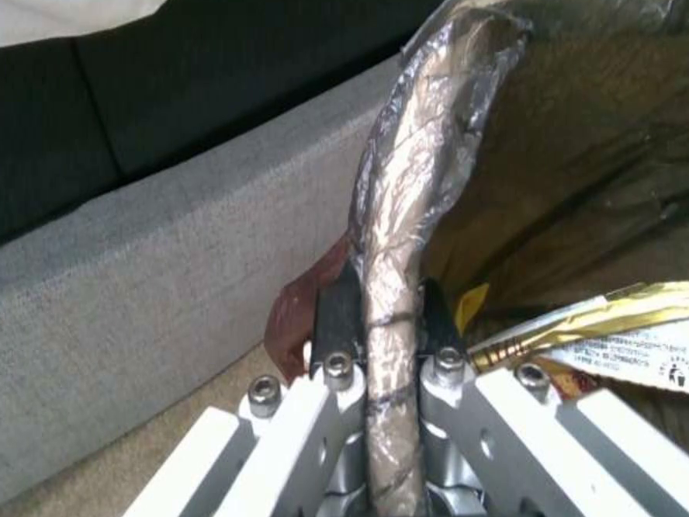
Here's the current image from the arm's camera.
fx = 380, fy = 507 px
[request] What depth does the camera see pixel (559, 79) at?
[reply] 13.8 centimetres
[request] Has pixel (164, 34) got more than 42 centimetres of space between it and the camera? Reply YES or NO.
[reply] NO
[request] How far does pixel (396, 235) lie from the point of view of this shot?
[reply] 10.5 centimetres
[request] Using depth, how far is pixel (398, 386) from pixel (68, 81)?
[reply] 27.7 centimetres
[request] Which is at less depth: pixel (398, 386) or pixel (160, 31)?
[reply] pixel (398, 386)
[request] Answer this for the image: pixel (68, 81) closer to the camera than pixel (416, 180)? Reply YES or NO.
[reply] NO
